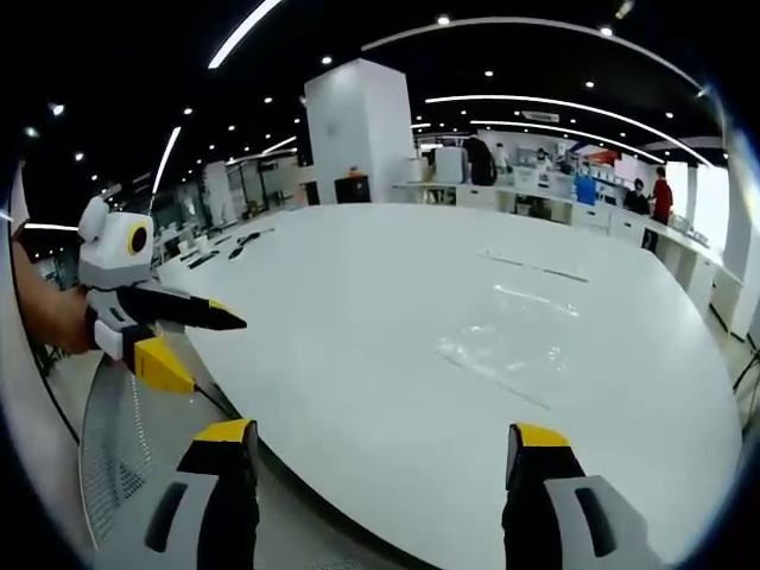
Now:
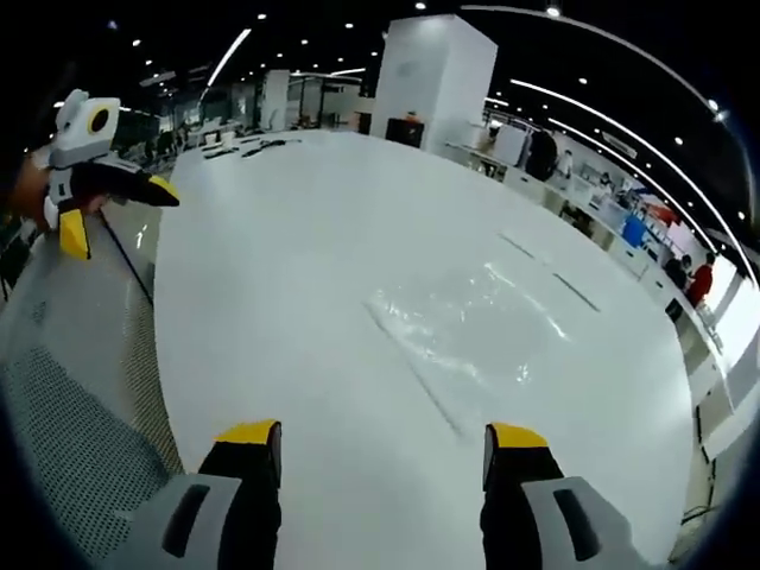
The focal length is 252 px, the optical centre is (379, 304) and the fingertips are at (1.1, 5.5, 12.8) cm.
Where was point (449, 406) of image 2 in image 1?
[536, 396]
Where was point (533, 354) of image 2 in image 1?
[560, 336]
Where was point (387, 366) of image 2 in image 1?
[477, 387]
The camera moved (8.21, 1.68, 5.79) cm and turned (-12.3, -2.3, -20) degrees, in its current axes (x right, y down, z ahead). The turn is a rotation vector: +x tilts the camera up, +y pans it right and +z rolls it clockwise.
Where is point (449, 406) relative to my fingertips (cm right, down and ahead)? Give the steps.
Match in image 1: (536, 396)
Lens distortion: too large to triangulate
Estimated depth ≈ 19.0 cm
Right of the camera ≈ 5.7 cm
Down from the camera ≈ 8.4 cm
Offset = (right, down, depth) - fingertips = (5.7, 8.4, 19.0) - (1.1, 5.5, 12.8) = (4.6, 2.9, 6.2) cm
Between the fingers? no
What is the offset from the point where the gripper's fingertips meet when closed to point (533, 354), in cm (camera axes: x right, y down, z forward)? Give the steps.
Match in image 1: (560, 336)
Lens distortion: too large to triangulate
Estimated depth ≈ 24.3 cm
Right of the camera ≈ 17.4 cm
Down from the camera ≈ 5.6 cm
Offset = (right, down, depth) - fingertips = (17.4, 5.6, 24.3) - (1.1, 5.5, 12.8) = (16.3, 0.1, 11.5) cm
Between the fingers? no
